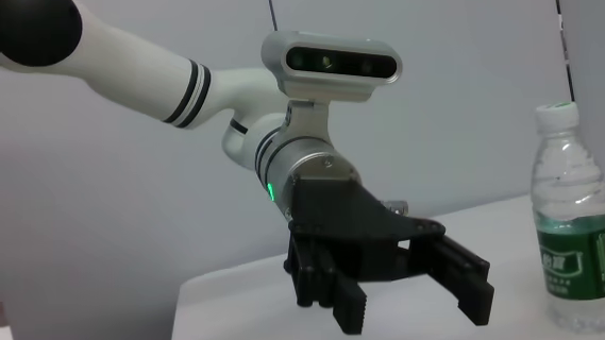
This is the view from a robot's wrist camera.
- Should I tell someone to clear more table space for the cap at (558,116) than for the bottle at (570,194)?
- No.
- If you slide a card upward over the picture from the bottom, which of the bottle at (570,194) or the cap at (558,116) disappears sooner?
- The bottle.
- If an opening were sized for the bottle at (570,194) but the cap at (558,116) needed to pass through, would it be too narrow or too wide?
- Too wide.
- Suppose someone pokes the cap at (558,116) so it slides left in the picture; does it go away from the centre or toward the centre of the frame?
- Toward the centre.
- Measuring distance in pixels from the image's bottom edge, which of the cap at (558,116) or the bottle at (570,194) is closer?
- The bottle.
